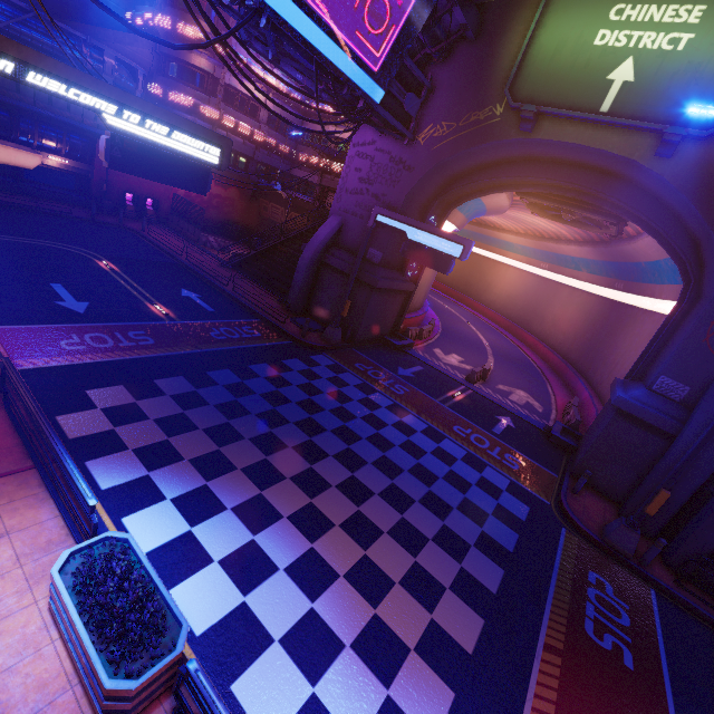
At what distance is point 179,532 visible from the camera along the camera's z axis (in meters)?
7.18

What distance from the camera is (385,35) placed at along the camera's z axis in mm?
12789

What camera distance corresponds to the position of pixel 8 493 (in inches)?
257

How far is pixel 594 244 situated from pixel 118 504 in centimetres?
3577

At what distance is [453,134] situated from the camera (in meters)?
16.8

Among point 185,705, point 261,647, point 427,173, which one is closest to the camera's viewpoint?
point 185,705

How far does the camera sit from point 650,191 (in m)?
14.7

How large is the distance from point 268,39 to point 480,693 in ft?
58.2

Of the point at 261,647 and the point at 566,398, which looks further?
the point at 566,398

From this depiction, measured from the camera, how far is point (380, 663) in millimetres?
6320

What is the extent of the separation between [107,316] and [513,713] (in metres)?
16.7

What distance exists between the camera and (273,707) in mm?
5289

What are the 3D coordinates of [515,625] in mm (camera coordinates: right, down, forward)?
(3538, 5971, 7945)

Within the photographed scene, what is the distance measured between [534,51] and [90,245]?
24.0 metres

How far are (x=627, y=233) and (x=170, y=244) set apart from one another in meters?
31.6

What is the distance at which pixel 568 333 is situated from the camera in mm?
35000

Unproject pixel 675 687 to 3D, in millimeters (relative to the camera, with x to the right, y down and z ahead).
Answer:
(7071, 7344, 7926)

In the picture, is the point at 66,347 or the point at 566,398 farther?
the point at 566,398

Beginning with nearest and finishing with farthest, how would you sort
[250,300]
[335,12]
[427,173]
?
[335,12] < [427,173] < [250,300]

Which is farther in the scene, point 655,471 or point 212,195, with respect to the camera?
point 212,195

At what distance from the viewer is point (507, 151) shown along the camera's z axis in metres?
16.7

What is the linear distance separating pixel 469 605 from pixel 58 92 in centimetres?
1380

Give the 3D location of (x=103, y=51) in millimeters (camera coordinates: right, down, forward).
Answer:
(-16574, -19925, 23312)
